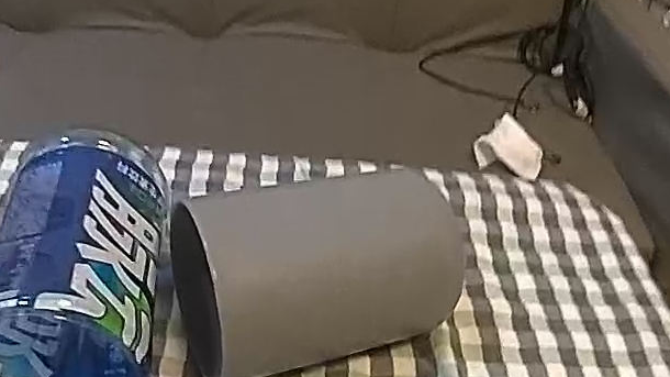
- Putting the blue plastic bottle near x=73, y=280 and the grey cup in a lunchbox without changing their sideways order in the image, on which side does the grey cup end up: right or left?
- right
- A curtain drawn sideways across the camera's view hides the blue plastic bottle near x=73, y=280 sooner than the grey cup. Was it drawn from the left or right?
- left
